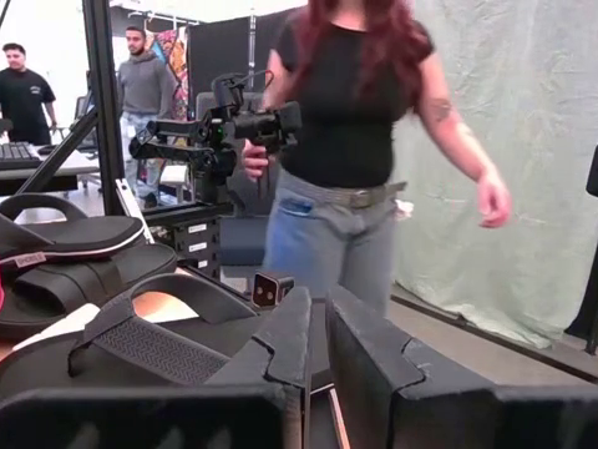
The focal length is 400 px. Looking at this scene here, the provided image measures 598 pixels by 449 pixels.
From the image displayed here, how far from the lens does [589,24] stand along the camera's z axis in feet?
5.540

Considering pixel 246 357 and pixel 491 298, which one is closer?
pixel 246 357

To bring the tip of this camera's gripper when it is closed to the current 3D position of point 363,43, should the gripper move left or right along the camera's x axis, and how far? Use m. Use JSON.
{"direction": "right", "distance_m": 0.127}

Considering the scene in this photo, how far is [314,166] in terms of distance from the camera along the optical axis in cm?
87.7

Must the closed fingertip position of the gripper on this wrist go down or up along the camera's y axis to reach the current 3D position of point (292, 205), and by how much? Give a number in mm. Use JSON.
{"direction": "up", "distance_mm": 63}

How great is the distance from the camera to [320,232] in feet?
2.933

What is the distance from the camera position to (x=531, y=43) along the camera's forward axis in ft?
6.043

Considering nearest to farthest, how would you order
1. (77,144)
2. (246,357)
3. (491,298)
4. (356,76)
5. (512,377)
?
1. (246,357)
2. (77,144)
3. (356,76)
4. (512,377)
5. (491,298)

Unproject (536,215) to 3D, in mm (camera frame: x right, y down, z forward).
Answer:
(1099, -43, 1920)

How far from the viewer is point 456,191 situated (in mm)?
2222

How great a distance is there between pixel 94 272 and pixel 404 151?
2250 mm

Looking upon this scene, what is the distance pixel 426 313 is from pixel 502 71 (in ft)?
4.176

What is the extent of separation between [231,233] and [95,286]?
1352mm

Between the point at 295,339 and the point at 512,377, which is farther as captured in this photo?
the point at 512,377

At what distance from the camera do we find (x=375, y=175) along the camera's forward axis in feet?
2.956

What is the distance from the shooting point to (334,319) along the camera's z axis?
9.0 centimetres

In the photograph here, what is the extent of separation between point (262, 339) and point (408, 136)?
99.12 inches

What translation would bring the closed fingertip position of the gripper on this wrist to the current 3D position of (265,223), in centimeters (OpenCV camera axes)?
(-16.9, -2.3, 186.2)

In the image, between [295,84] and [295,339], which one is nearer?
[295,339]

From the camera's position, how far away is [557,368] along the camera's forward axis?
6.004ft

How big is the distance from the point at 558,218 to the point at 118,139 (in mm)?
1871

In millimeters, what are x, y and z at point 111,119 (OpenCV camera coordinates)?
(-342, -191, 715)

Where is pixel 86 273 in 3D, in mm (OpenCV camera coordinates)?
(-244, 56, 447)

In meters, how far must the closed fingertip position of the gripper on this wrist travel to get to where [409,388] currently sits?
0.054

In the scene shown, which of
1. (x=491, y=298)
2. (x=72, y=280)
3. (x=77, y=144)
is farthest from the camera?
(x=491, y=298)

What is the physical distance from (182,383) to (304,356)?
22.6 centimetres

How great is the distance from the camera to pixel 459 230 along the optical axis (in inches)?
87.78
